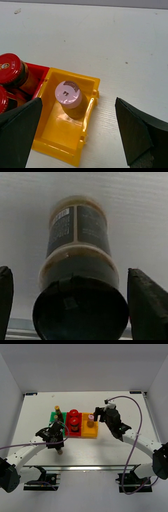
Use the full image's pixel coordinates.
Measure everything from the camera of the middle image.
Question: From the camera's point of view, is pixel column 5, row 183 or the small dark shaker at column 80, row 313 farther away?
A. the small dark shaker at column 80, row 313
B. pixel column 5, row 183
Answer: B

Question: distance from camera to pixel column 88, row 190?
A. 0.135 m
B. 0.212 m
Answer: B

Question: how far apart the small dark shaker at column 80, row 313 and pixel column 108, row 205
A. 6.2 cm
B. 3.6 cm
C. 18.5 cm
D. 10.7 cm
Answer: D

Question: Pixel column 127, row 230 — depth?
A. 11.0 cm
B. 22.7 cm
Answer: B

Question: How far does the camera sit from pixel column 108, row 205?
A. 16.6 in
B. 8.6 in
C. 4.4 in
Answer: B

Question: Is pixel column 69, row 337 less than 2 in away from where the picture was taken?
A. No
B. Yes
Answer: A

